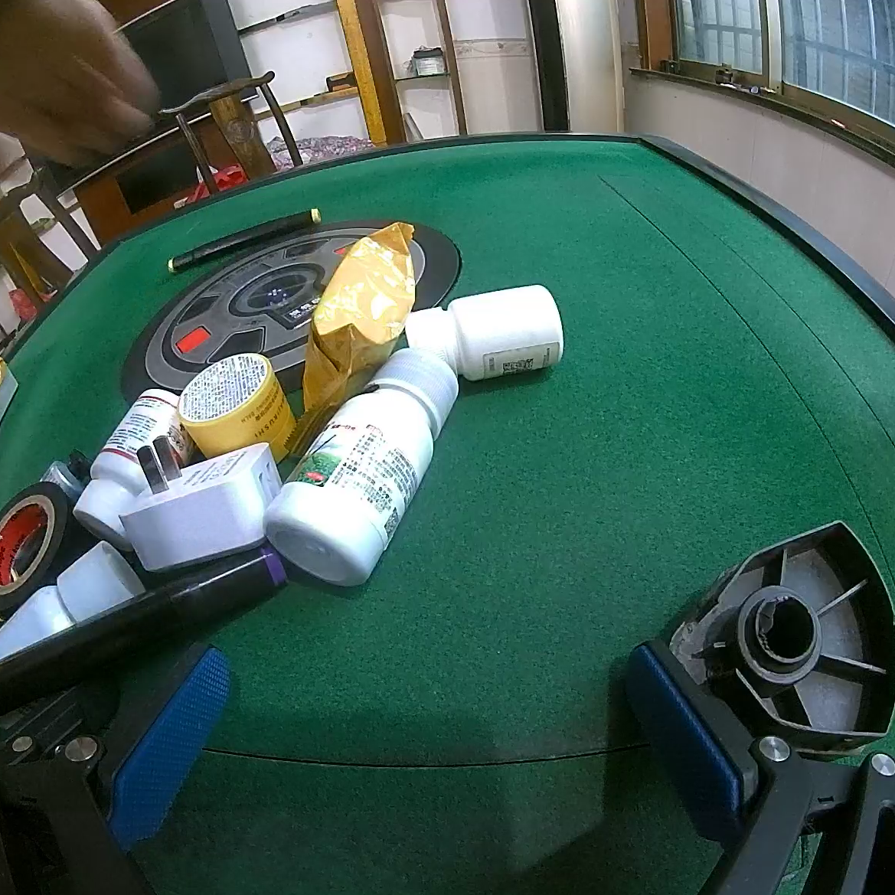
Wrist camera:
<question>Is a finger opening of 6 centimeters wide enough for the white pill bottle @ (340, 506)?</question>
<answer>Yep.</answer>
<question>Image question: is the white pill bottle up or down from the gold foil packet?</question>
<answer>Down.</answer>
